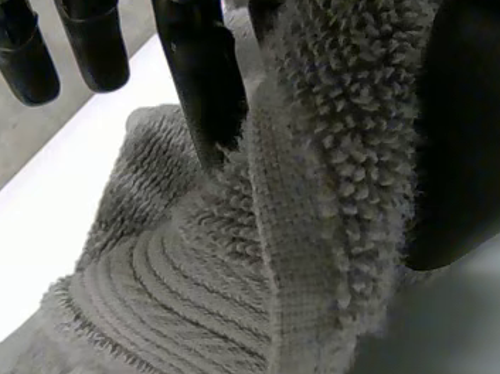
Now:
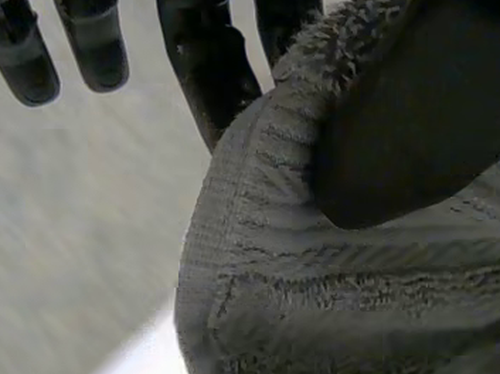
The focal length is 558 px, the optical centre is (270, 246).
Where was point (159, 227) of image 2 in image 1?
out of view
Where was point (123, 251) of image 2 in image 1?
out of view
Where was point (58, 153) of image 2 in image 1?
out of view
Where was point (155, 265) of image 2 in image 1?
out of view
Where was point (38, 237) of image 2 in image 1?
out of view
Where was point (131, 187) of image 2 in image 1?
out of view
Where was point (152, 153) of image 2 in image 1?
out of view
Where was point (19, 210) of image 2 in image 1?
out of view
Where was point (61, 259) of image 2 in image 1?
out of view
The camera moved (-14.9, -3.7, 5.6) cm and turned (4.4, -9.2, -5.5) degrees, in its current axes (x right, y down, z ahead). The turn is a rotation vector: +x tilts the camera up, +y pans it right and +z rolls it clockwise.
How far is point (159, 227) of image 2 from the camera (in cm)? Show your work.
Same point in image 1: out of view, so can't triangulate
Depth ~ 57.6 cm
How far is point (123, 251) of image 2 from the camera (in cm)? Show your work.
Same point in image 1: out of view, so can't triangulate
Depth ~ 56.1 cm
